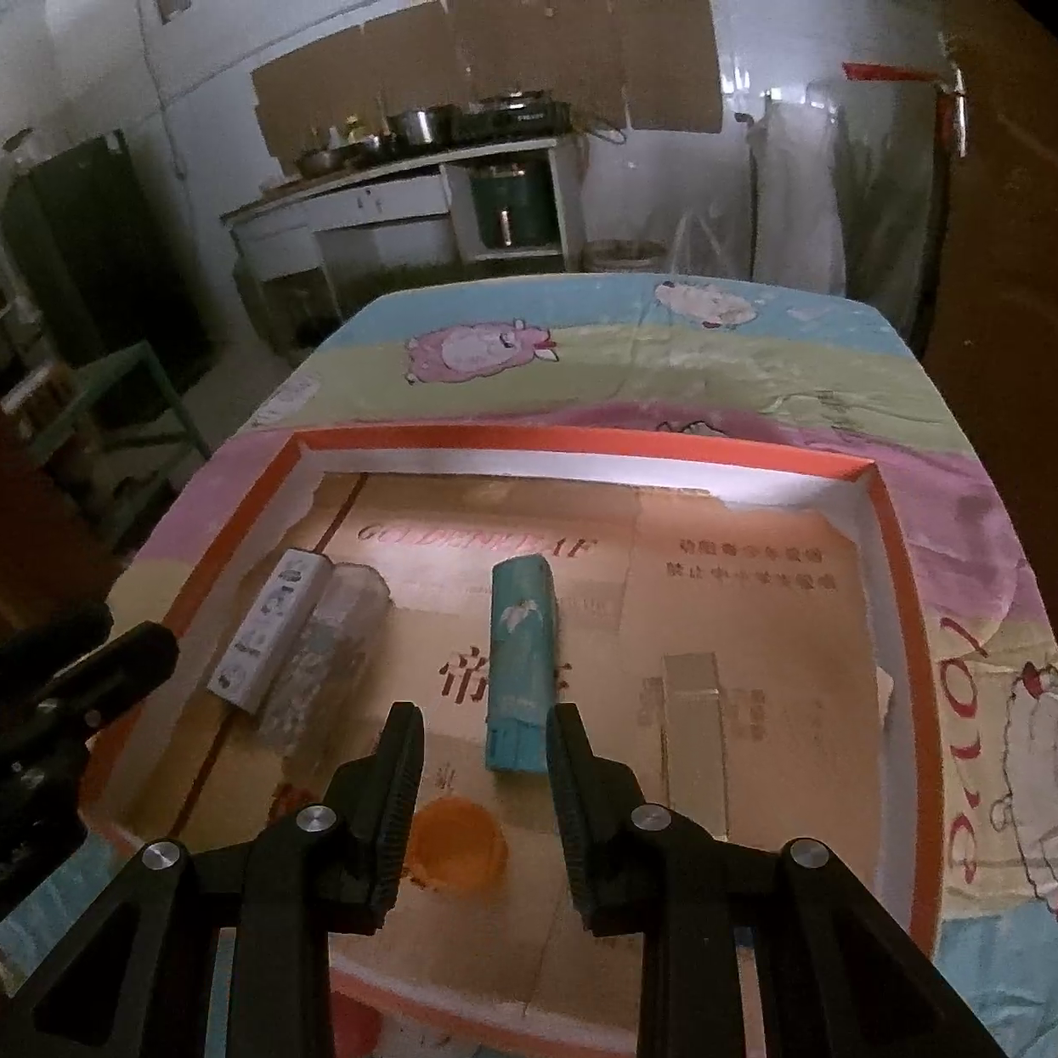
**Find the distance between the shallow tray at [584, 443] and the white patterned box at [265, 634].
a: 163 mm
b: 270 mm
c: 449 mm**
a

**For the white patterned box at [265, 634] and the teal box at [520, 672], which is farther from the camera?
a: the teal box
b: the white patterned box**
b

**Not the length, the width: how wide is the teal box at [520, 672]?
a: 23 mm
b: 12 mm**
a

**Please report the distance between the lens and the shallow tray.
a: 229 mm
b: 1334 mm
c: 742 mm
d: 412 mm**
a

